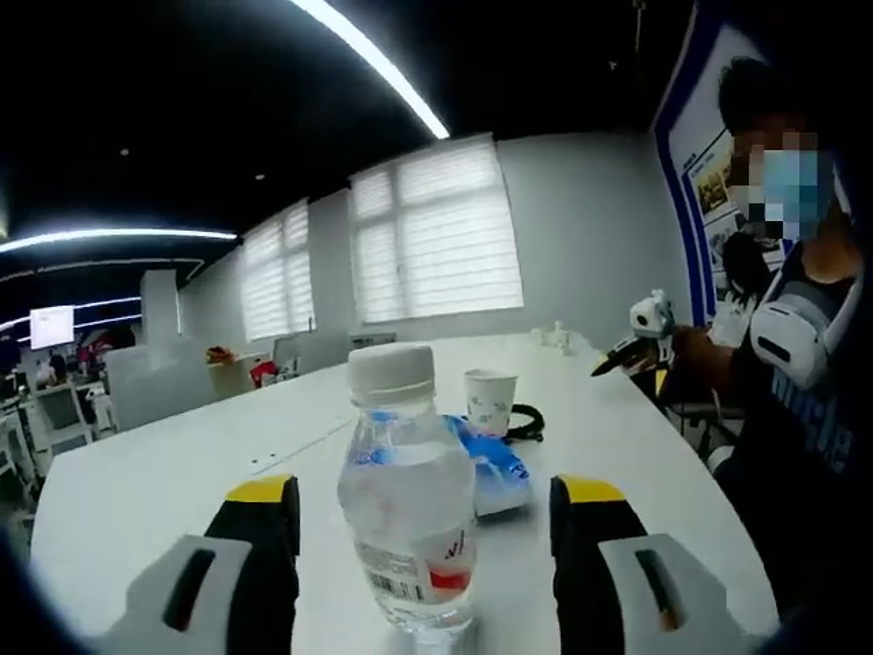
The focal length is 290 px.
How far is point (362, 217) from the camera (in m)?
2.886
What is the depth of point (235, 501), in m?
0.072
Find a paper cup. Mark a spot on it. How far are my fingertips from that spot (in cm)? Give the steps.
Where the fingertips would meet: pixel (428, 457), depth ≈ 12.4 cm
Paper cup: pixel (489, 389), depth ≈ 35.3 cm
Ahead = object depth − fingertip depth = 35.3 − 12.4 = 22.9 cm
Right of the fingertips ≈ 7.0 cm
Down from the fingertips ≈ 0.4 cm
Distance = √(ahead² + right² + down²) = √(22.9² + 7.0² + 0.4²) = 23.9 cm
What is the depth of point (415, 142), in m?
2.521
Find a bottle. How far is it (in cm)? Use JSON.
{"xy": [407, 478], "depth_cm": 8.9}
